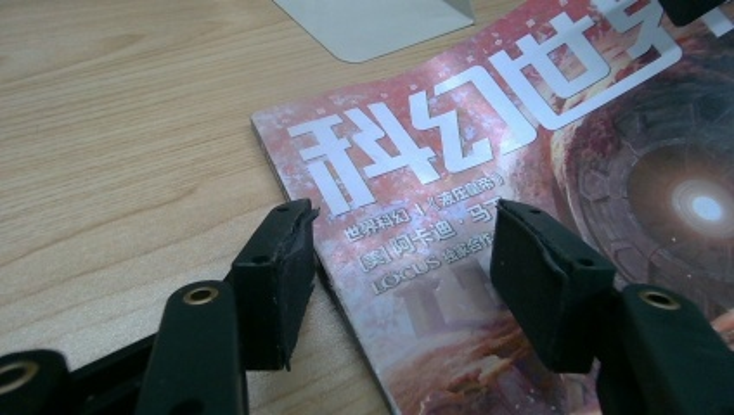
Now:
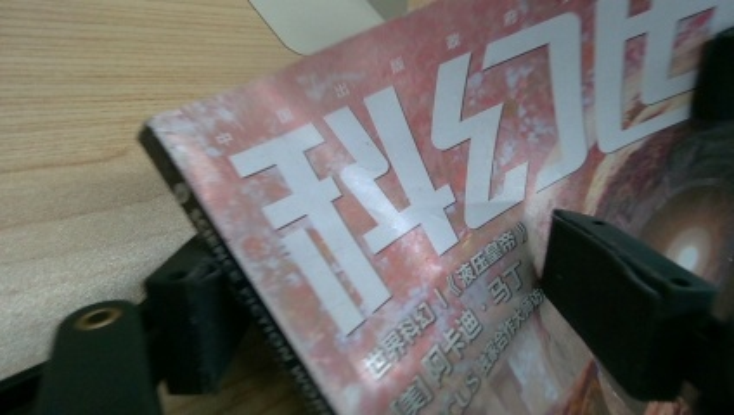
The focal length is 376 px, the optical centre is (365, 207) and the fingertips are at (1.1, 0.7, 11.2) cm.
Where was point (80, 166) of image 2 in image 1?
[160, 208]
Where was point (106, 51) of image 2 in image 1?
[182, 106]
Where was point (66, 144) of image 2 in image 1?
[151, 191]
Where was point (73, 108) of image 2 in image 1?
[156, 160]
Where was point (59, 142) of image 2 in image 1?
[146, 190]
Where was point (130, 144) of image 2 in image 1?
[197, 182]
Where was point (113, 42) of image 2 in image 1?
[187, 97]
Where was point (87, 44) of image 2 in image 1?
[168, 104]
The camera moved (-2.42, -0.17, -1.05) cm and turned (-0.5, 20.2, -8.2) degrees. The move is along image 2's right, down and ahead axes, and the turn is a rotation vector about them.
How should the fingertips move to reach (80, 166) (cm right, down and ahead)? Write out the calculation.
Match in image 1: (160, 208)
Lens distortion: small
Without the rotation = (160, 208) rotated by (0.5, -20.2, 8.2) degrees = (-61, 154)
Parallax in x = -61 - 80 = -141 px
Pixels from centre = -61 - 365 = -426 px
Depth = (focal length * move right - pixels from centre * move ahead) / parallax = (376 * (-2.42) - (-426) * (-1.05)) / (-141) = (-909.92 - 447.3) / (-141) = -1357.22 / (-141) = 9.6 cm
Right of the camera = (x - centre x) * depth / focal length = (80 - 365) * 9.6 / 376 = -7.3 cm
Down from the camera = (y - centre y) * depth / focal length = (166 - 207) * 9.6 / 376 = -1.0 cm
From the fingertips = (right, down, depth) - fingertips = (-7.3, -1.0, 9.6) - (1.1, 0.7, 11.2) = (-8.4, -1.7, -1.6) cm
If I closed now, would that point be between the fingertips? no
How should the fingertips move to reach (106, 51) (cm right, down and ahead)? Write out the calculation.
Match in image 1: (182, 106)
Lens distortion: small
Without the rotation = (182, 106) rotated by (0.5, -20.2, 8.2) degrees = (-2, 29)
Parallax in x = -2 - 106 = -108 px
Pixels from centre = -2 - 365 = -367 px
Depth = (focal length * move right - pixels from centre * move ahead) / parallax = (376 * (-2.42) - (-367) * (-1.05)) / (-108) = (-909.92 - 385.35) / (-108) = -1295.27 / (-108) = 12.0 cm
Right of the camera: about -8.4 cm
Down from the camera: about -5.1 cm
From the fingertips = (right, down, depth) - fingertips = (-8.4, -5.1, 12.0) - (1.1, 0.7, 11.2) = (-9.5, -5.8, 0.8) cm
If I closed now, would that point be between the fingertips? no
